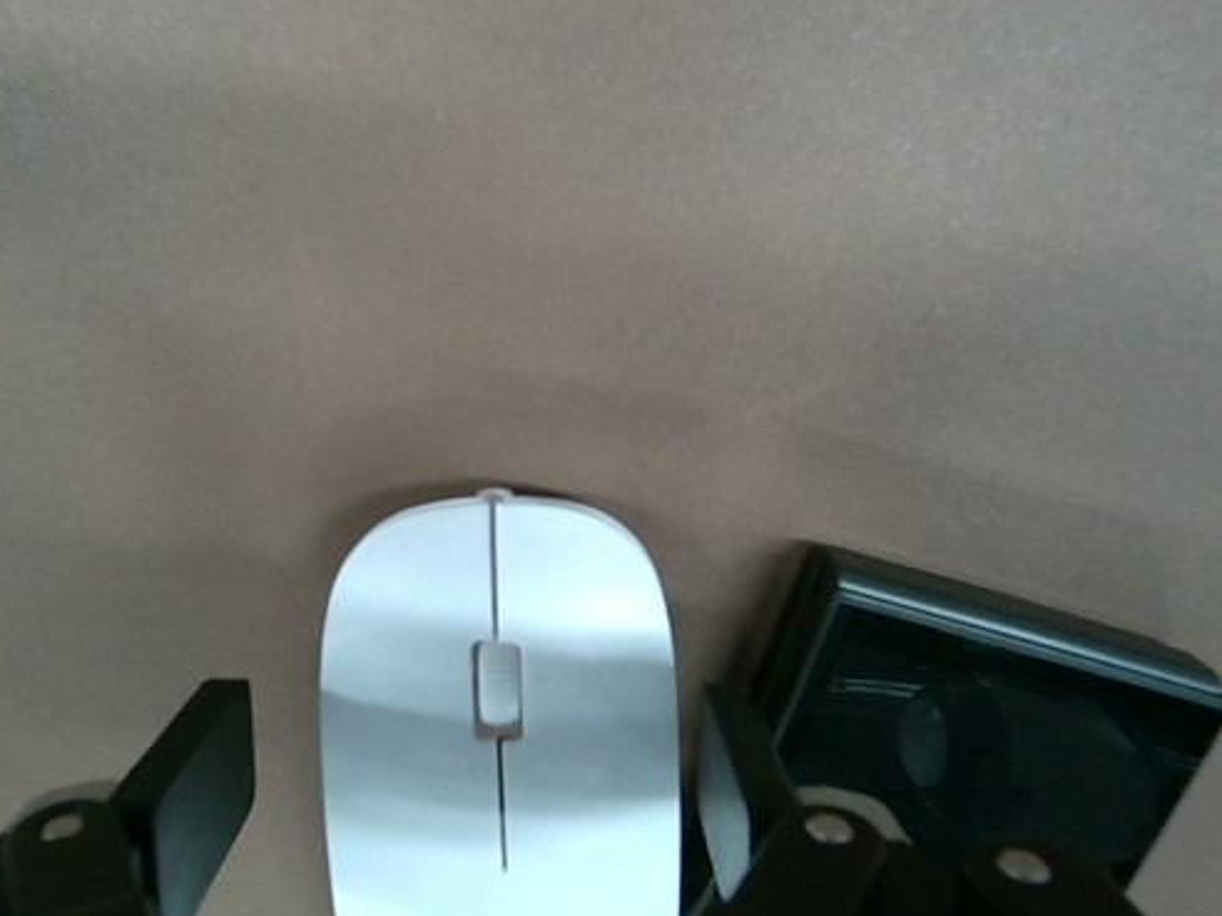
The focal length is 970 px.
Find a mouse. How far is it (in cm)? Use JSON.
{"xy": [503, 775], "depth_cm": 15.0}
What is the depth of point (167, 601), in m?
0.158
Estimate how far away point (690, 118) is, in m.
0.142
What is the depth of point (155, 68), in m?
0.139
